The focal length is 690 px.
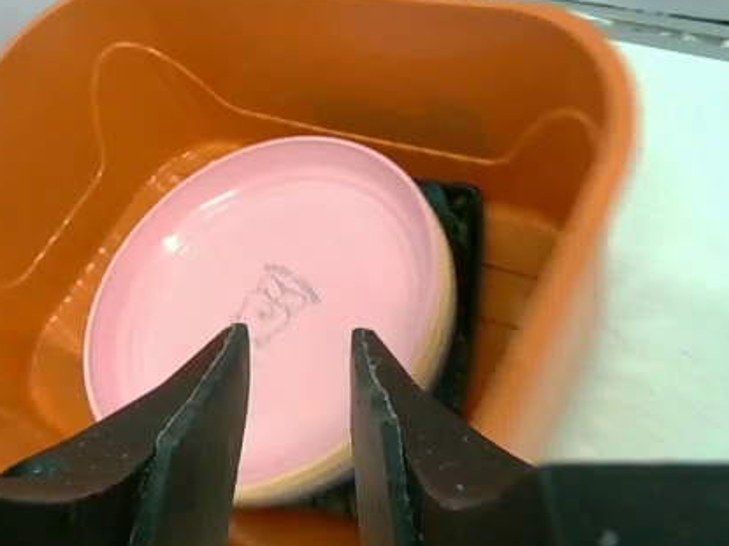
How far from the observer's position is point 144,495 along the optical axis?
0.069 metres

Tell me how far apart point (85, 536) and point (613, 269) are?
0.383 meters

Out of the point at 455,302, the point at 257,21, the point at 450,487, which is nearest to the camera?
the point at 450,487

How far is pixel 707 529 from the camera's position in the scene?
34 mm

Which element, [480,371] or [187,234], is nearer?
[480,371]

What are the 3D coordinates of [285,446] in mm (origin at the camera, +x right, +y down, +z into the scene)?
(-37, 80, 315)

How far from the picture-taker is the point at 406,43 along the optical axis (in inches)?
13.20

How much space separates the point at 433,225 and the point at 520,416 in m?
0.134

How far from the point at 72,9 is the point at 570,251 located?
0.356 metres

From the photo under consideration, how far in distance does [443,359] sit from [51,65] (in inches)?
12.37

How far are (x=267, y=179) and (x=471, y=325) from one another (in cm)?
14.1

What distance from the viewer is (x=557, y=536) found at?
0.037 m

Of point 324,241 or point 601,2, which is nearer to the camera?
point 324,241

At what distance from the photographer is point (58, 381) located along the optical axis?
0.458 m

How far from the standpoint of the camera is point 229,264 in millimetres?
385

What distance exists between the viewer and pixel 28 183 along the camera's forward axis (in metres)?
0.447

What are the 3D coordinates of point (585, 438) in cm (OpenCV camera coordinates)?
(11.2, 8.4, 35.6)

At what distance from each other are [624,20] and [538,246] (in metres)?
0.231

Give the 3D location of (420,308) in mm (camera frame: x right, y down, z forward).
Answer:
(25, 16, 316)

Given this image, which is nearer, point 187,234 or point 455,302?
point 455,302

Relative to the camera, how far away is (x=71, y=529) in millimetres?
49

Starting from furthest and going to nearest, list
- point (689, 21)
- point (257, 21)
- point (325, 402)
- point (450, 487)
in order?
point (689, 21), point (257, 21), point (325, 402), point (450, 487)

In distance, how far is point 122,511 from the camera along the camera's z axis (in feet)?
0.200
